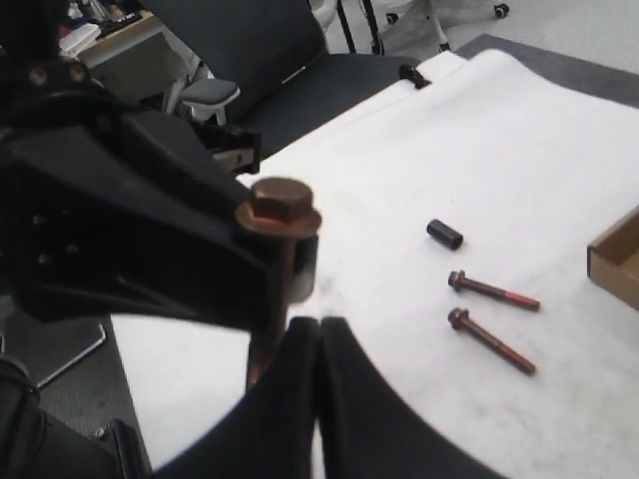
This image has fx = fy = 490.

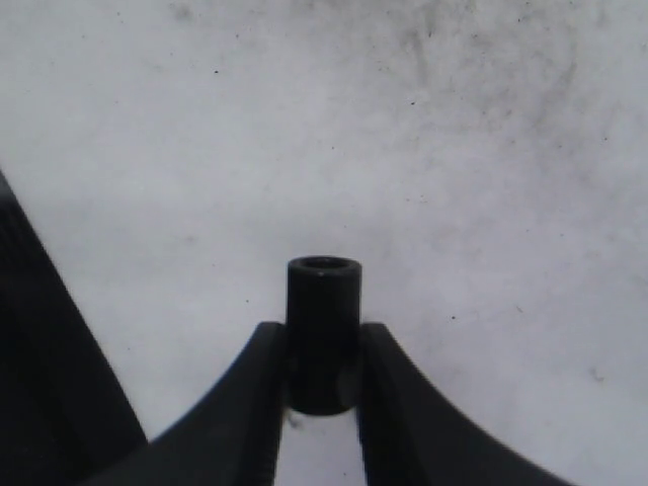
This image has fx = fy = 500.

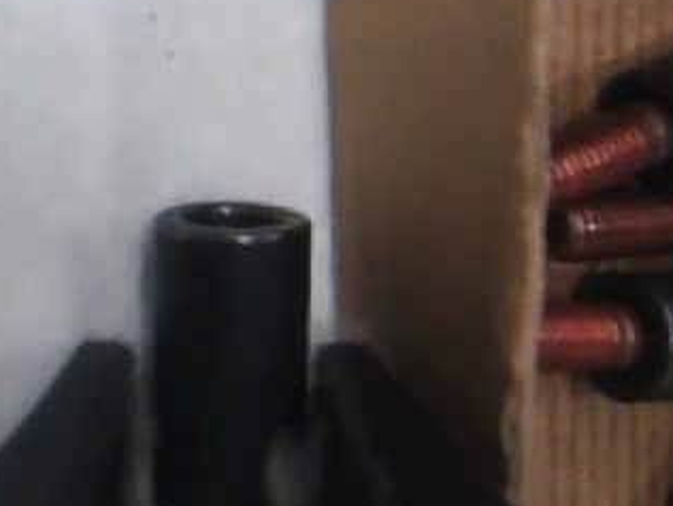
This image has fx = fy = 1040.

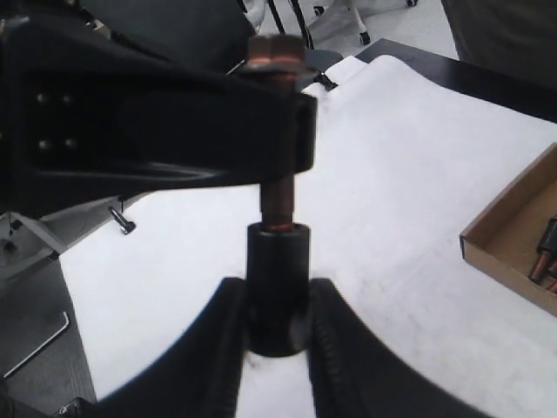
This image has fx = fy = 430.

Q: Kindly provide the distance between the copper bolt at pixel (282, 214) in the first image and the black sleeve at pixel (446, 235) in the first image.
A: 0.381 meters.
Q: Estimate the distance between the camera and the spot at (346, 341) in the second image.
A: 0.112 meters.
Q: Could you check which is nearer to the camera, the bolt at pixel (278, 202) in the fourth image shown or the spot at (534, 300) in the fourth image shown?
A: The bolt at pixel (278, 202) in the fourth image shown.
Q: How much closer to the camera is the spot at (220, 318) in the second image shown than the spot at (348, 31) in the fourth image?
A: 2.167 meters.
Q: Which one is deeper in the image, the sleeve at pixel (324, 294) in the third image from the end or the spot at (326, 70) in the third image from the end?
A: The spot at (326, 70) in the third image from the end.
